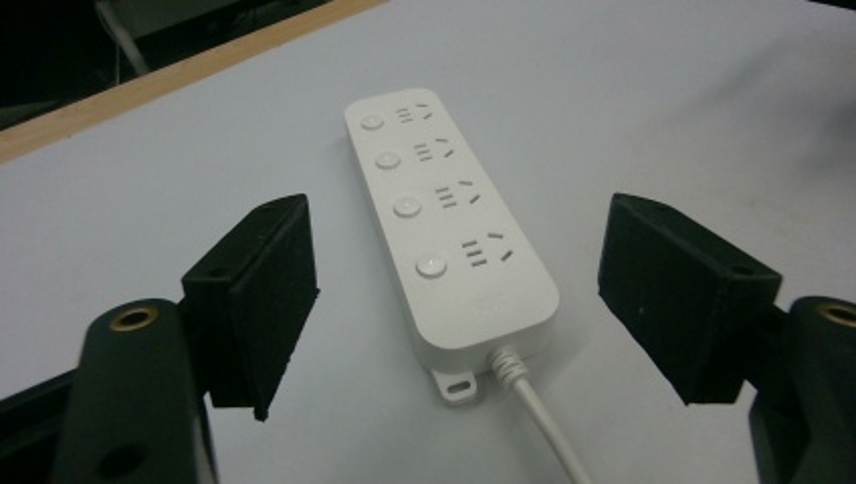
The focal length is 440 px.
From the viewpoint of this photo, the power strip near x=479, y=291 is 20.4 centimeters away.
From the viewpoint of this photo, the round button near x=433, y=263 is 21.3 centimeters away.
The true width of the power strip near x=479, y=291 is 6.6 centimeters.
